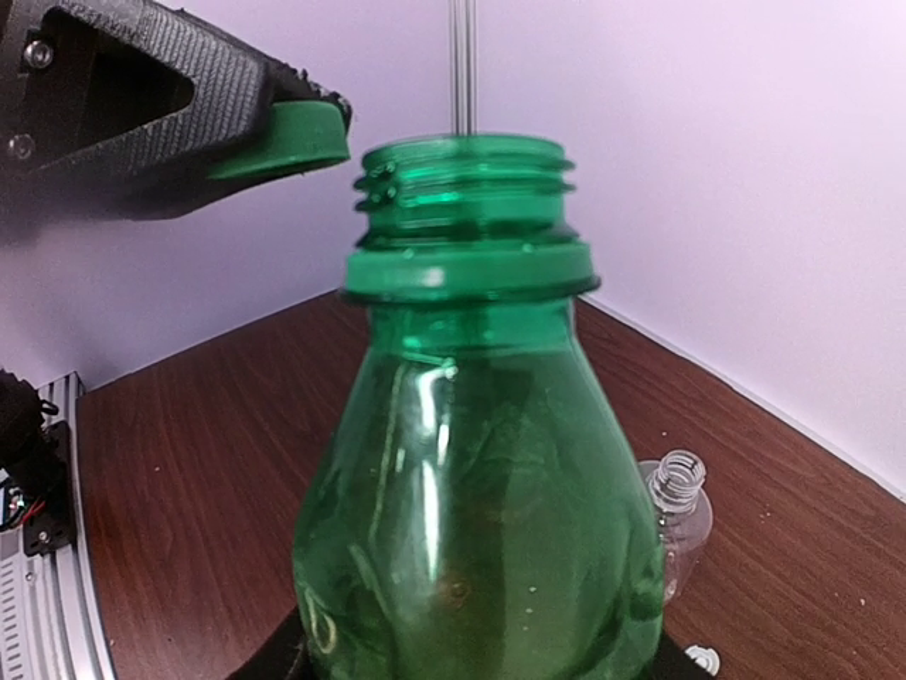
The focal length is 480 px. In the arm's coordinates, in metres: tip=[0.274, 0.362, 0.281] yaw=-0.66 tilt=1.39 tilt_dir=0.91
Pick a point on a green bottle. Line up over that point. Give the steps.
Green bottle: at (474, 468)
Where the gripper would land: (467, 594)
Offset right in the picture ~ 0.000 m
Offset up in the picture ~ -0.009 m (as if seen from straight overhead; perspective puts the point's pixel above the landing spot)
Picture right, in the arm's axes = (cos(yaw), sin(yaw)) = (cos(-0.66), sin(-0.66)) = (0.790, -0.613)
Picture up, in the arm's axes = (-sin(yaw), cos(yaw)) = (0.613, 0.790)
Move = offset right * picture right + offset up * picture up = 0.000 * (0.790, -0.613) + (-0.009) * (0.613, 0.790) = (-0.006, -0.007) m
Goal = tip + move = (0.274, 0.362) + (-0.006, -0.007) = (0.268, 0.355) m
Distance to move = sqrt((-0.006)**2 + (-0.007)**2) = 0.009 m
Lined up before the move (within 0.02 m)? 0.009 < 0.02, so yes
